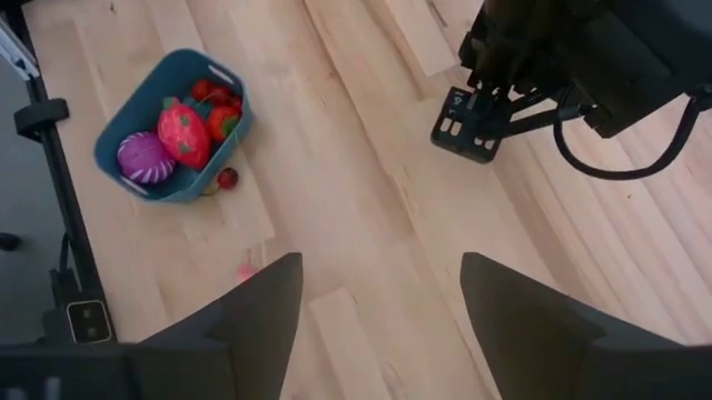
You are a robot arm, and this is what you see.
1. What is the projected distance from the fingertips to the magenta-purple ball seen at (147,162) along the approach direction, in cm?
26.1 cm.
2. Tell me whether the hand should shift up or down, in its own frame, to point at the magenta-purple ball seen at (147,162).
Down.
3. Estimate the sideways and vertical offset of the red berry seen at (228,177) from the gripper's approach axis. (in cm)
14.7 cm to the left, 5.6 cm down.
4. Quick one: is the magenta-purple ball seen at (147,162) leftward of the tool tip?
Yes.
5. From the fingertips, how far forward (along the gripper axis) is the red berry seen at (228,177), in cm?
28.1 cm.
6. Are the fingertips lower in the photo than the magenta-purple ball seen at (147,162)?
Yes.
